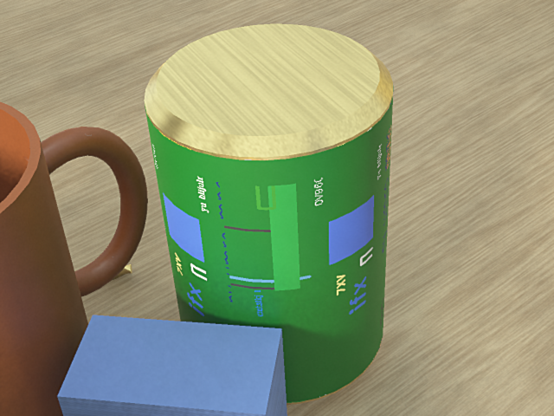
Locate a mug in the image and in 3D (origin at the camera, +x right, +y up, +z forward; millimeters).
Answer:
[43,257], at (-68, -15, 250)

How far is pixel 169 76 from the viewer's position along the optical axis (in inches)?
9.99

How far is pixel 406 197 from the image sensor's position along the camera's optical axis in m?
0.382

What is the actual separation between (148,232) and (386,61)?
0.186 metres

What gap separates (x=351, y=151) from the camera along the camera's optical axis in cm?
23.4

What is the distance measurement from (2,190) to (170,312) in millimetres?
80

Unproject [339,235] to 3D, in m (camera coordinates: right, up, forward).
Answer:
(0.018, -0.008, 0.249)

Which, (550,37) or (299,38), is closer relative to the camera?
(299,38)

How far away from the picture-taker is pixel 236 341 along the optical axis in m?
0.258

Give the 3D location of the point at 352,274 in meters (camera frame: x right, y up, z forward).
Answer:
(0.023, -0.020, 0.263)

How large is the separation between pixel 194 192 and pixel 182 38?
0.291 metres

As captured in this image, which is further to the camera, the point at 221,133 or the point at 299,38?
the point at 299,38

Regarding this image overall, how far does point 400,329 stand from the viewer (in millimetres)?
319

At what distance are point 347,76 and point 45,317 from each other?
11.5cm

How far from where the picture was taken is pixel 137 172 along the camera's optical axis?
0.985ft

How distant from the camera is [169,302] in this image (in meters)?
0.336

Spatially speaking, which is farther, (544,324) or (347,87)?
(544,324)

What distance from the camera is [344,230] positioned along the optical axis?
0.819ft
